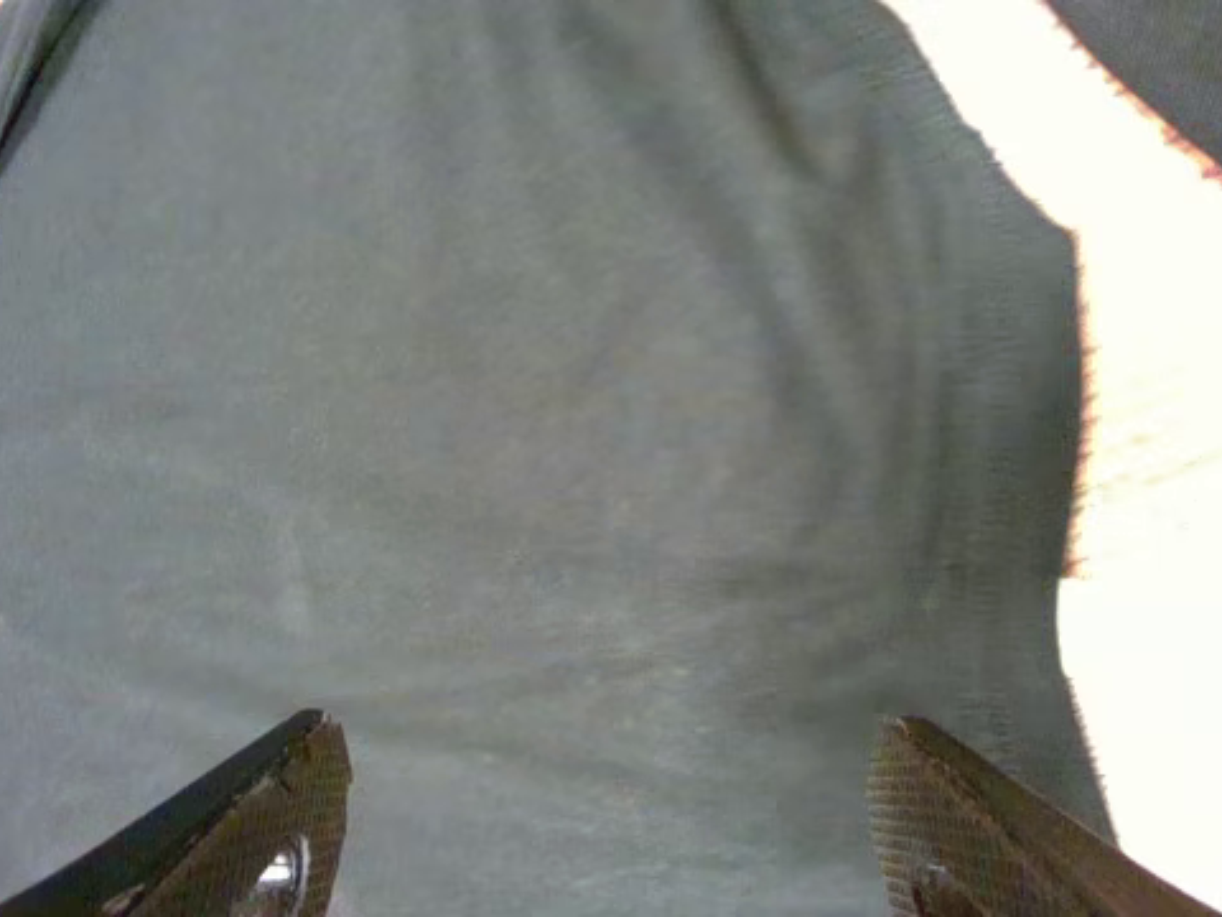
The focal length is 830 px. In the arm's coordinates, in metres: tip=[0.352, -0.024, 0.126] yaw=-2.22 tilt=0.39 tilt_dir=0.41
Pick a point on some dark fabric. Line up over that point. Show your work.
Dark fabric: pixel (456, 390)
Where the gripper would land: (780, 471)
Error right in the picture ~ -0.097 m
Error up in the picture ~ 0.015 m
Picture right, in the arm's axes = (cos(yaw), sin(yaw)) = (cos(-2.22), sin(-2.22)) = (-0.605, -0.797)
Picture up, in the arm's axes = (-sin(yaw), cos(yaw)) = (0.797, -0.605)
Move = error right * picture right + error up * picture up = -0.097 * (-0.605, -0.797) + 0.015 * (0.797, -0.605) = (0.071, 0.068) m
Target = tip + move = (0.352, -0.024) + (0.071, 0.068) = (0.423, 0.044) m
Distance to move = sqrt(0.071**2 + 0.068**2) = 0.098 m
Lined up before moving (within 0.02 m)? 0.098 >= 0.02, so no
